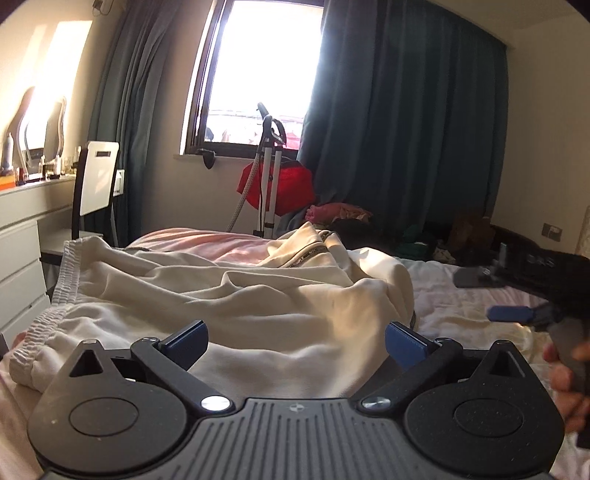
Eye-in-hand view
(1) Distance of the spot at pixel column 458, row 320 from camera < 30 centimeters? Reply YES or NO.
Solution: NO
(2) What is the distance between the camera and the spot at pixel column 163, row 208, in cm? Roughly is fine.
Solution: About 172 centimeters.
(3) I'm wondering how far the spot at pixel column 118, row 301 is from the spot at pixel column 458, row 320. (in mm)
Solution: Around 636 millimeters.
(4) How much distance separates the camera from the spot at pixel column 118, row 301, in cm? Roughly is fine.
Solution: Roughly 33 centimeters from the viewpoint.
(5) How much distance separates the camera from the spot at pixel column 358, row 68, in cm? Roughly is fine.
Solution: Approximately 144 centimeters.
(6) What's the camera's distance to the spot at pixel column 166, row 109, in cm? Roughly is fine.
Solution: Depth: 153 centimeters.
